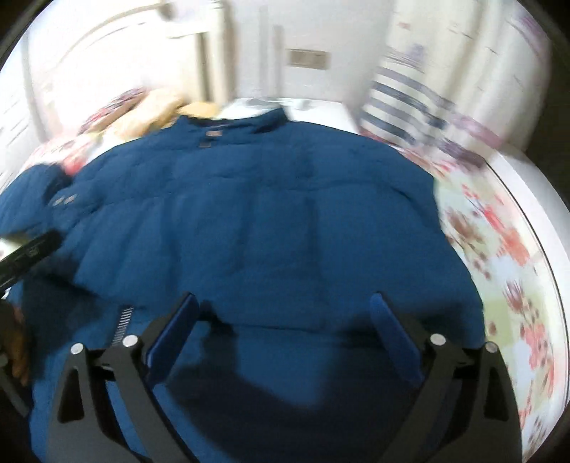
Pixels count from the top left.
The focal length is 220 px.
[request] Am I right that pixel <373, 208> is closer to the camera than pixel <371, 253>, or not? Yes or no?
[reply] No
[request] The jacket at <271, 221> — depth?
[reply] 0.160 meters
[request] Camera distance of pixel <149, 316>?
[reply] 0.113 meters
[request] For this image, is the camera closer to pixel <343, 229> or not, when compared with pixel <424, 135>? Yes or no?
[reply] Yes
